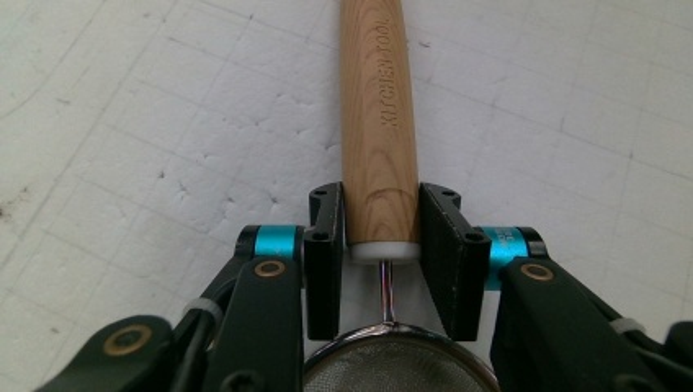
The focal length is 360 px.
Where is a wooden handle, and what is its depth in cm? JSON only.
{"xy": [378, 144], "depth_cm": 8.9}
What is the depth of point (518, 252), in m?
0.072
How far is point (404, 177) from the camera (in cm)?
8.8
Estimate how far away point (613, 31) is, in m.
0.132
